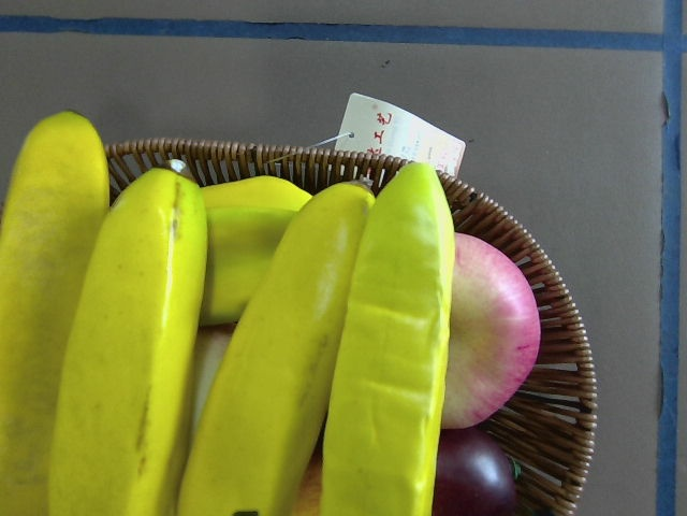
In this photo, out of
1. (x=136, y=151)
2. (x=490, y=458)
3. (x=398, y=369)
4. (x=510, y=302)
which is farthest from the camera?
(x=136, y=151)

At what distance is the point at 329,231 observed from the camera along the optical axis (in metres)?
0.180

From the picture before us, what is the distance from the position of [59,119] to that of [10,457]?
0.434 feet

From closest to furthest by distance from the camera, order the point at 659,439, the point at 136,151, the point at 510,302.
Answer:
the point at 510,302, the point at 136,151, the point at 659,439

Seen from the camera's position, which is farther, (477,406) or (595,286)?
(595,286)

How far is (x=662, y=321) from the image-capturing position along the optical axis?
267 mm

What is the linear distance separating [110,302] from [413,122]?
0.169 metres

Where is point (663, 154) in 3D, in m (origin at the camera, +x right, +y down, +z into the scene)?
(0.175, -0.056, 0.272)

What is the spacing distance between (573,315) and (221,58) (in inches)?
9.09

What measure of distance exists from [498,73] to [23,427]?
27.6 cm

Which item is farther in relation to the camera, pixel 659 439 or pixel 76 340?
pixel 659 439

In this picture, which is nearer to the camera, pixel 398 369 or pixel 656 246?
pixel 398 369

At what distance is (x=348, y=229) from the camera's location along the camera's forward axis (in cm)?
17.9

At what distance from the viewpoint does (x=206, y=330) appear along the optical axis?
208 millimetres

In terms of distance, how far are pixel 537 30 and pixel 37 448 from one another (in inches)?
12.14

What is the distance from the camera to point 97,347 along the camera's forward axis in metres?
0.162

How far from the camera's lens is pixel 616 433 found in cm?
26.4

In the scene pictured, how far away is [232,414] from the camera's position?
16.2 centimetres

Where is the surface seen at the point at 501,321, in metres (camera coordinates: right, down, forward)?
(0.059, 0.025, 0.187)

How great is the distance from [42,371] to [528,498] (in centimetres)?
21.3

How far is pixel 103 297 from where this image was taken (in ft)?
0.543

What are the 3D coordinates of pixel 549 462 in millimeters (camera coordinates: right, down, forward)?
(95, 96, 231)

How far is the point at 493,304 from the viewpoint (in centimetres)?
18.7
